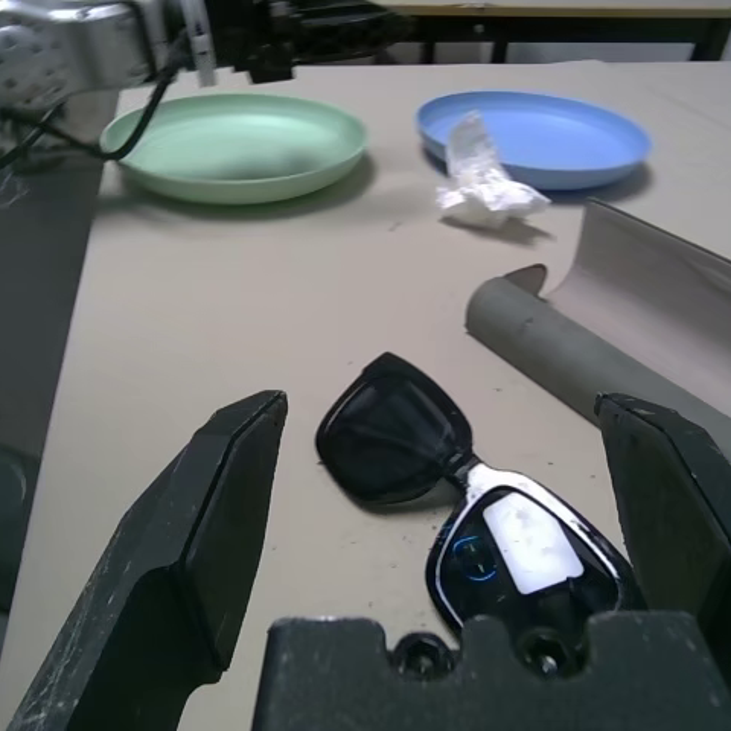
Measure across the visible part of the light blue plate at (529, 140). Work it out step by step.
Actual span ~ 17.8 cm
Opposite edges: (419, 124), (645, 157)
Span in pixels = sqrt((645 - 419)**2 + (157 - 124)**2) = 228 px
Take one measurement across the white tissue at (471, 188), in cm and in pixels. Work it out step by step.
Actual span ~ 5.0 cm
Opposite edges: (443, 212), (499, 166)
Span in pixels = sqrt((499 - 443)**2 + (212 - 166)**2) = 72 px
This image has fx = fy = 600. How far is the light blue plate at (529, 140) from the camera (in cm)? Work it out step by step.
Depth = focal length * actual span / span in pixels = 600 * 17.8 / 228 = 46.8 cm
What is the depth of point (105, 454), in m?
0.22
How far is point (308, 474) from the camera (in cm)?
21.9
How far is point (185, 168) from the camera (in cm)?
42.7
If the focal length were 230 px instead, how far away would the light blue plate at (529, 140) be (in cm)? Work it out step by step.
Depth = focal length * actual span / span in pixels = 230 * 17.8 / 228 = 18.0 cm
